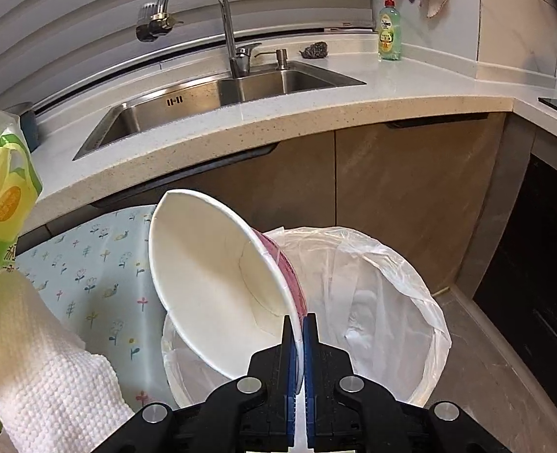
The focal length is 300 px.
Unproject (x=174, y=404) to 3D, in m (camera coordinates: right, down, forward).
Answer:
(-0.081, 0.131, 0.191)

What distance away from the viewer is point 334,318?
38.4 centimetres

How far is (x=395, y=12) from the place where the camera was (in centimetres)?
70.8

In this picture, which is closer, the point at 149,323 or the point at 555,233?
the point at 149,323

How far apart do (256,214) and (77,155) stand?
1.182ft

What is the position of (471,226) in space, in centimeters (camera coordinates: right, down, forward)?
(59.6, -0.9, 80.6)

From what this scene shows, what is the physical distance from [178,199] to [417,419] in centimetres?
11.2

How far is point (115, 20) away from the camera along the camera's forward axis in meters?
0.68

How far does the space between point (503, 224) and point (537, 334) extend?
1.191ft

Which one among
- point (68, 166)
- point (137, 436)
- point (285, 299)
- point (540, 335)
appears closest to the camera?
point (137, 436)

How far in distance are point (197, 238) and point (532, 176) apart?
0.81 metres

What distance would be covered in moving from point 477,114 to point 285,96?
42.3 cm

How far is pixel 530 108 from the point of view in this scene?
48.8 centimetres

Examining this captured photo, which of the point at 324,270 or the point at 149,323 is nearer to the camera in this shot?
the point at 149,323

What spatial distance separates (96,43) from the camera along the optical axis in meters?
0.70

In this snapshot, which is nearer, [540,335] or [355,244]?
[355,244]

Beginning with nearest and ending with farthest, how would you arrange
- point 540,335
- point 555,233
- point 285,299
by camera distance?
1. point 285,299
2. point 555,233
3. point 540,335

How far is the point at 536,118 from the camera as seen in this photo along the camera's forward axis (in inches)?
18.96

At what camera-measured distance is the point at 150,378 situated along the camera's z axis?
20.2cm

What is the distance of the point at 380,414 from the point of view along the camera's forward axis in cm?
6.1

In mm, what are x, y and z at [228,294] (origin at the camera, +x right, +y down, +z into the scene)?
(-24, 32, 140)

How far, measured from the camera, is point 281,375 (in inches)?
3.21

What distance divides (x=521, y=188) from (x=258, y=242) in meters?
0.82
